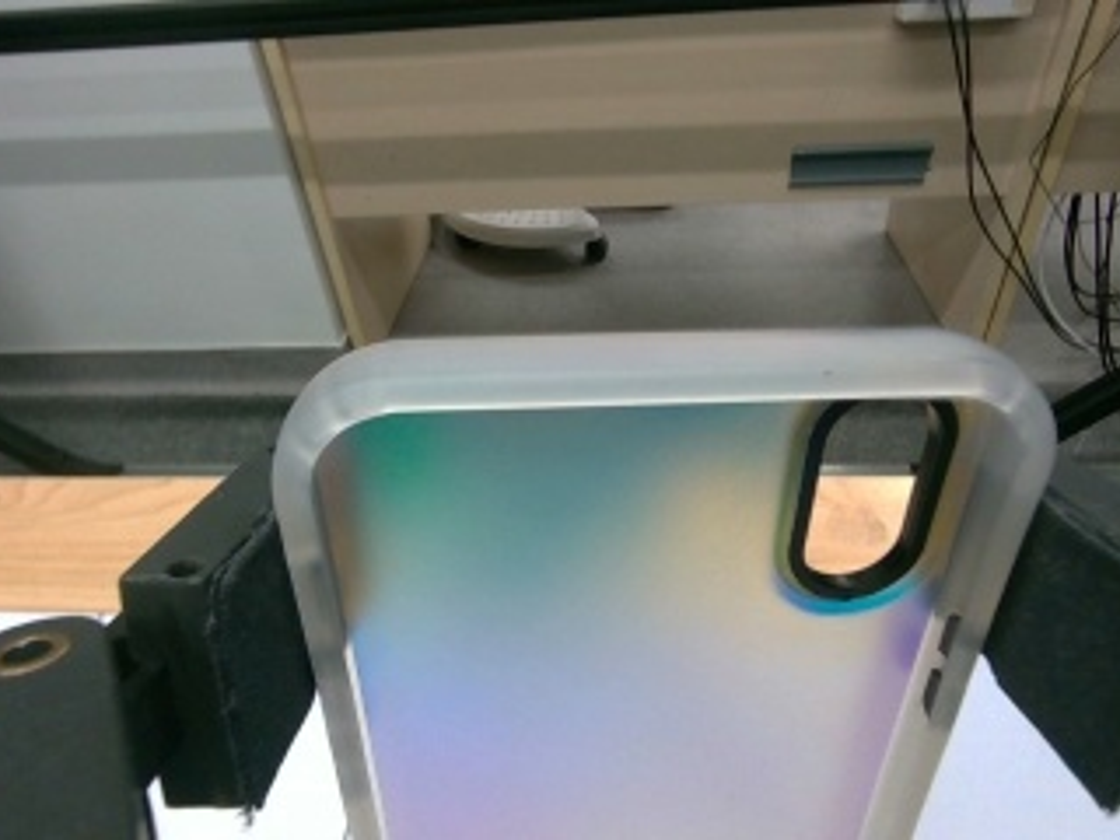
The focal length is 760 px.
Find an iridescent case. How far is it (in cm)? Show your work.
Position in the image: (603, 677)
Endpoints: (297, 594), (1001, 581)
Size in the image = sqrt((1001 - 297)^2 + (594 - 581)^2) = 704 px
True size: about 7.1 cm
Depth = focal length * true size / size in the image = 760 * 7.1 / 704 = 7.7 cm
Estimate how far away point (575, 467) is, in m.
0.07
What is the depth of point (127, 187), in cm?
128.0
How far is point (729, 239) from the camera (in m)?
1.86
